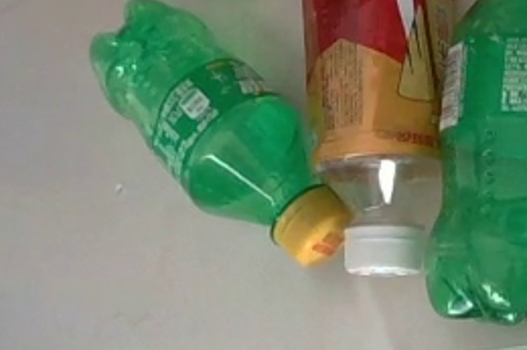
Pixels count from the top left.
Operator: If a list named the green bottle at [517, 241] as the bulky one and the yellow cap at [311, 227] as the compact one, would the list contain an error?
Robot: No.
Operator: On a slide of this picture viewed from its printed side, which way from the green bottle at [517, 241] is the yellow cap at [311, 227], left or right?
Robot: Left.
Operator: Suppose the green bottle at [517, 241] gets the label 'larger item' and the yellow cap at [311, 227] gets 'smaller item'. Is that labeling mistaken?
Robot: No.
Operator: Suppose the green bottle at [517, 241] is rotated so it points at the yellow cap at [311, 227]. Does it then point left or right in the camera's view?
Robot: Left.
